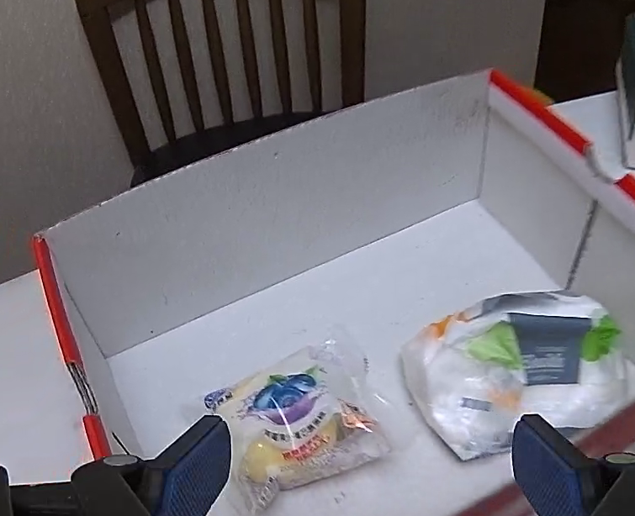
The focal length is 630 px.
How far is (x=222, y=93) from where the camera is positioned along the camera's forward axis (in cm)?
108.0

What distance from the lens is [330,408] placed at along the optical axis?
0.282 metres

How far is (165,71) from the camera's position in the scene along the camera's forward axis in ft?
3.351

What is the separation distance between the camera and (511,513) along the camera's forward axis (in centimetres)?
23.9

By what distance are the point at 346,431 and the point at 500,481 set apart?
88mm

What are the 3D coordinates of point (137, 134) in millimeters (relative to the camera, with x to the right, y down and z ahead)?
(-314, -213, 1051)

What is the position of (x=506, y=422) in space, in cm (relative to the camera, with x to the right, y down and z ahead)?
(9.1, 8.0, 28.8)

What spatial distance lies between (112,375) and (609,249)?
0.972ft

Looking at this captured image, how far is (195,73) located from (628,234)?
2.882ft

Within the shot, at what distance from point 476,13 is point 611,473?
1264 millimetres

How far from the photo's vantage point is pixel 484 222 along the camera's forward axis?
1.388ft

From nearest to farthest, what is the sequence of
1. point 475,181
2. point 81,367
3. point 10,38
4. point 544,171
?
point 81,367 < point 544,171 < point 475,181 < point 10,38

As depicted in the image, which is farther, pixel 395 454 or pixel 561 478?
pixel 395 454

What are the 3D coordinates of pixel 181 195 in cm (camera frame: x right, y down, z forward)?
(-7.1, -3.3, 32.3)

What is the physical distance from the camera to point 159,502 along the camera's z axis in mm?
98

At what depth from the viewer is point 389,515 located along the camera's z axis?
29.0cm

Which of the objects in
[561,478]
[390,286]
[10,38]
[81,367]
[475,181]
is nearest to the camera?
[561,478]

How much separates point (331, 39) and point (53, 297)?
34.37 inches

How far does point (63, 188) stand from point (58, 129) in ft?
0.407

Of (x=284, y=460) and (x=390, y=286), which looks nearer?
(x=284, y=460)

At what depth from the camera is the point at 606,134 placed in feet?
1.606

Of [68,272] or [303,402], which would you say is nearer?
[303,402]

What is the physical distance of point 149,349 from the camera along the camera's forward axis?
0.372m
